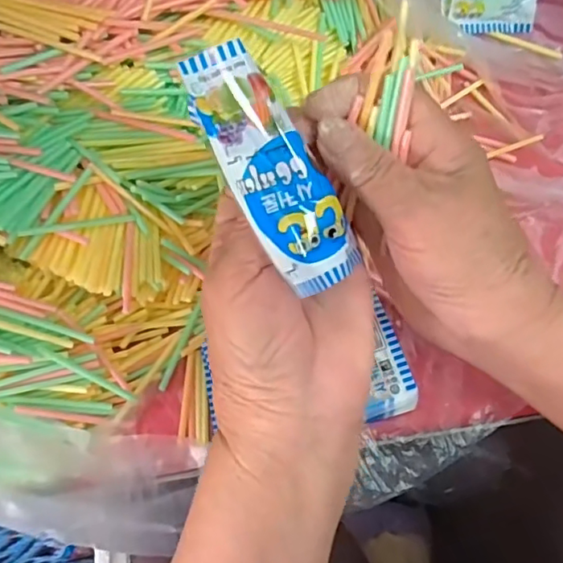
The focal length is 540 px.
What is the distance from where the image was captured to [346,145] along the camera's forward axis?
0.752 feet

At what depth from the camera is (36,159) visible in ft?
0.952

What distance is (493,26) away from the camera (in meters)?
0.402

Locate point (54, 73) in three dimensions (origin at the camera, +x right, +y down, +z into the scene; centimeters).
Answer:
(-12.3, -11.3, 29.5)

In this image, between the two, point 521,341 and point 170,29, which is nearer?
point 521,341

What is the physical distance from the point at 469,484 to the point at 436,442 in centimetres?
15.3

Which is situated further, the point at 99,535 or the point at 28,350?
the point at 28,350

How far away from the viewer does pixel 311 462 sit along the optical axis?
0.682 ft

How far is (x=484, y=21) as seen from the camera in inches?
15.62

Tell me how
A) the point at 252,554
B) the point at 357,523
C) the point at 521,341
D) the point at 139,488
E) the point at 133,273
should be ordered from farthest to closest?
1. the point at 357,523
2. the point at 133,273
3. the point at 139,488
4. the point at 521,341
5. the point at 252,554

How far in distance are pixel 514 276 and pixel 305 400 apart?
97 millimetres

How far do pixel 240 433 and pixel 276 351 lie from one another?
0.035 meters

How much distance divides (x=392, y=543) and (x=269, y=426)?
0.323 meters

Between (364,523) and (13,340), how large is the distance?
0.397 metres

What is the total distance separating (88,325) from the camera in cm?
30.8

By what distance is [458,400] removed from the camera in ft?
1.004

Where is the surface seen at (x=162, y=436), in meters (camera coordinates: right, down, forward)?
(-0.065, 0.085, 0.297)

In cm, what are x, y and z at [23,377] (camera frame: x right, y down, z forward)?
(-14.4, 5.4, 30.4)

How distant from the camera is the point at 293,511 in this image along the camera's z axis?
0.207 metres

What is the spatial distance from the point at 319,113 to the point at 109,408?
19.5cm

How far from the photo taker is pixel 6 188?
0.940ft

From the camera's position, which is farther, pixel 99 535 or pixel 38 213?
pixel 38 213

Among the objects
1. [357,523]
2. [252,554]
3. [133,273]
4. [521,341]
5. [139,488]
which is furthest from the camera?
[357,523]
